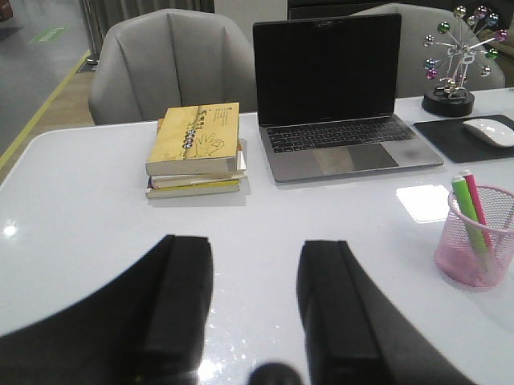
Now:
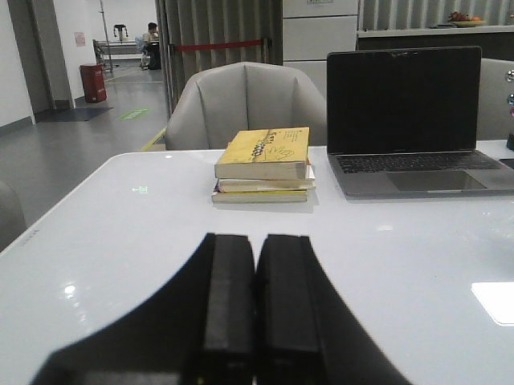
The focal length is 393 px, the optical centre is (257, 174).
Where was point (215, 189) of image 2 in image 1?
[148, 185]
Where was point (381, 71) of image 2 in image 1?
[307, 42]
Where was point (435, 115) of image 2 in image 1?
[358, 83]
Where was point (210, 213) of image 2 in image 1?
[146, 213]
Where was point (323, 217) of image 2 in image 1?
[254, 210]
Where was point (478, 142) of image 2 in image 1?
[396, 102]
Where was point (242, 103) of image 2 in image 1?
[169, 57]
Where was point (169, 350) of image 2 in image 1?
on the gripper
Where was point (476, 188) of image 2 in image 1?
[389, 165]
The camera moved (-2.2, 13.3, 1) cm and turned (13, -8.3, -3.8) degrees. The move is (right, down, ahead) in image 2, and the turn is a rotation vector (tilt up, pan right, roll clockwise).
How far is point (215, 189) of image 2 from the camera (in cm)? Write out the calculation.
Match in image 1: (148, 185)
Lens distortion: small
Corrected for the turn = (148, 185) rotated by (-13, 8.3, 3.8) degrees = (202, 269)
Disparity in y = 269 - 189 = 80 px
Pixels from centre = 269 - 174 = 95 px
Depth = (focal length × move down - pixels from centre × move ahead) / disparity = (393 × 13.3 - 95 × 1) / 80 = (5226.9 - 95) / 80 = 5131.9 / 80 = 64.1 cm
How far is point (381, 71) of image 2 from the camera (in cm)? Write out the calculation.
Match in image 1: (307, 42)
Lens distortion: small
Corrected for the turn = (307, 42) rotated by (-13, 8.3, 3.8) degrees = (368, 139)
Disparity in y = 139 - 71 = 68 px
Pixels from centre = 139 - 174 = -35 px
Depth = (focal length × move down - pixels from centre × move ahead) / disparity = (393 × 13.3 - (-35) × 1) / 68 = (5226.9 - (-35)) / 68 = 5261.9 / 68 = 77.4 cm
